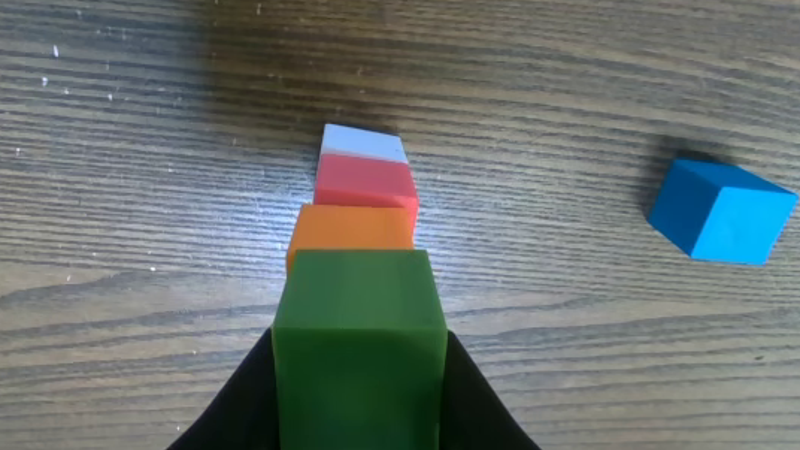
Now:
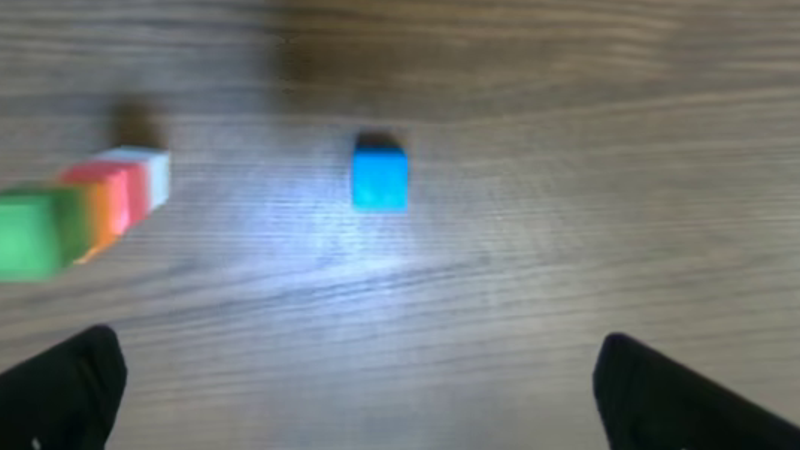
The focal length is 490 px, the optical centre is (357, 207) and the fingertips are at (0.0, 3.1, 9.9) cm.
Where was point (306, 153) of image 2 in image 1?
[588, 157]
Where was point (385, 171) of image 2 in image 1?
[761, 206]
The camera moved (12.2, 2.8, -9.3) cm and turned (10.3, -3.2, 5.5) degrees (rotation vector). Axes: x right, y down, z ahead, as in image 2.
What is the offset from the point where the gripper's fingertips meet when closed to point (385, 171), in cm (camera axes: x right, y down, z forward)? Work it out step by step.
Same point in image 1: (761, 206)
Lens distortion: small
Corrected for the turn = (761, 206) rotated by (-10.3, 3.2, -5.5) degrees = (815, 254)
Disparity in x = 815 - 385 = 430 px
Pixels from centre = 815 - 357 = 458 px
Depth = (focal length * move right - pixels from centre * move ahead) / disparity = (490 * 12.2 - 458 * (-9.3)) / 430 = (5978 - (-4259.4)) / 430 = 10237.4 / 430 = 23.8 cm
Right of the camera = (x - centre x) * depth / focal length = (385 - 357) * 23.8 / 490 = 1.4 cm
Down from the camera = (y - centre y) * depth / focal length = (171 - 207) * 23.8 / 490 = -1.7 cm
Offset = (right, down, depth) - fingertips = (1.4, -1.7, 23.8) - (0.0, 3.1, 9.9) = (1.4, -4.8, 13.9) cm
Between the fingers? no
